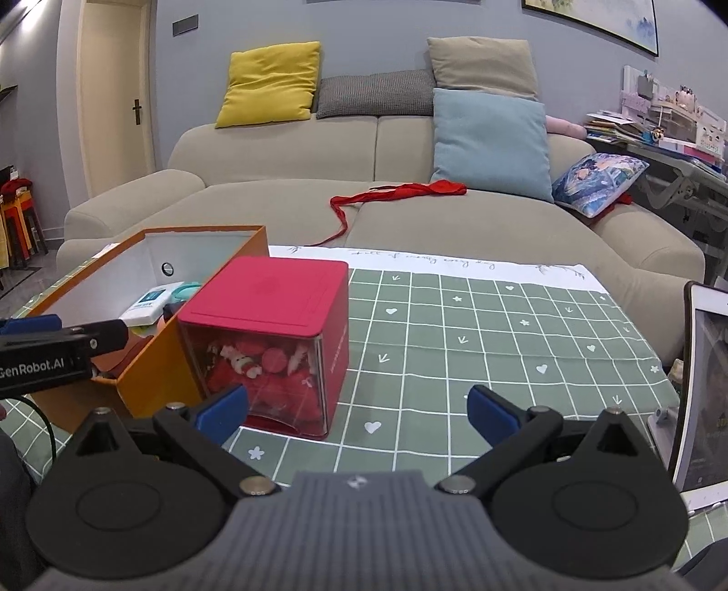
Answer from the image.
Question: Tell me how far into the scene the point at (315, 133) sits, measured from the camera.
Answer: The point at (315, 133) sits about 119.4 cm away.

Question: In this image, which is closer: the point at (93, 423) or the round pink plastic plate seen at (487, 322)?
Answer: I don't see a round pink plastic plate.

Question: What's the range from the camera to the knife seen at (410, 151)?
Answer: I don't see the knife anywhere in the frame.

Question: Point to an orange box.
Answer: (159, 377)

